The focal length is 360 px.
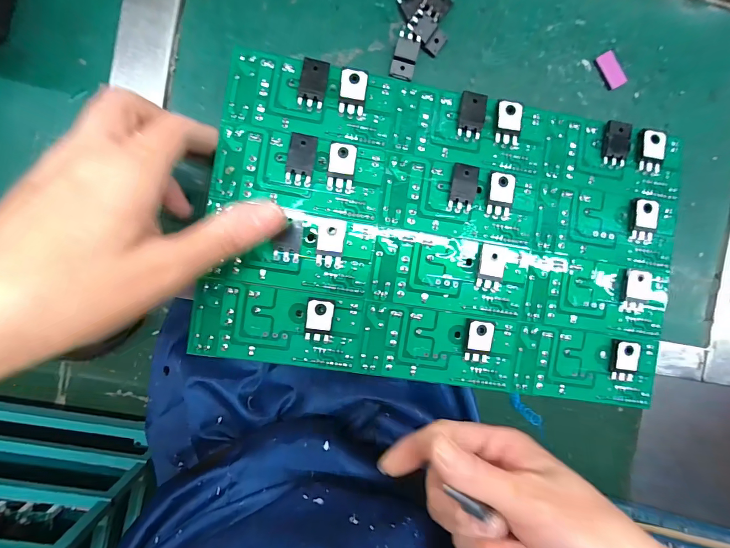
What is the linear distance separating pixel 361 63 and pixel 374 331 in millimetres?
175

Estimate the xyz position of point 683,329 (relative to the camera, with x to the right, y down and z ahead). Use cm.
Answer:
(23.6, 4.1, 26.6)

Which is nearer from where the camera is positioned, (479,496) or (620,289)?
(479,496)

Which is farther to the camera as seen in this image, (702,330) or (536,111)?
(702,330)

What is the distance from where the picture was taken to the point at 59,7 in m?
0.215

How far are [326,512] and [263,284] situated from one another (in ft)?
0.424

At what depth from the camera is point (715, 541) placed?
102.2 centimetres

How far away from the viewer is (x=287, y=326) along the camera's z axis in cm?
20.7

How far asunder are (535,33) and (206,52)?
0.724 ft

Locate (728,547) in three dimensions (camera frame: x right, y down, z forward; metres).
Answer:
(1.024, 0.770, 1.014)

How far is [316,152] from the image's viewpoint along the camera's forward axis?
207 millimetres

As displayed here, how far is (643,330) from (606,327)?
0.025 m

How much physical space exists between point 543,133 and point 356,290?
0.152 m

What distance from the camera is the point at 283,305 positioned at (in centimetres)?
20.6

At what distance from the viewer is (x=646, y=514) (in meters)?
1.005

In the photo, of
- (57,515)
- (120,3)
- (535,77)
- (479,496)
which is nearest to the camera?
(479,496)

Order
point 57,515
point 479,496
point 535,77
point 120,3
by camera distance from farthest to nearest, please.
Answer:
point 57,515 → point 535,77 → point 120,3 → point 479,496

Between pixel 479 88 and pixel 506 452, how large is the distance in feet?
0.771

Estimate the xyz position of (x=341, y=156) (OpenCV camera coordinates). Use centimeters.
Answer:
(-1.3, -6.7, 20.3)

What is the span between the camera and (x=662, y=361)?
0.260 meters

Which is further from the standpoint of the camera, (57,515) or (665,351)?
(57,515)

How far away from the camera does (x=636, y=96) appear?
0.844 ft

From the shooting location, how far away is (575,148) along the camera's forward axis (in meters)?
0.225
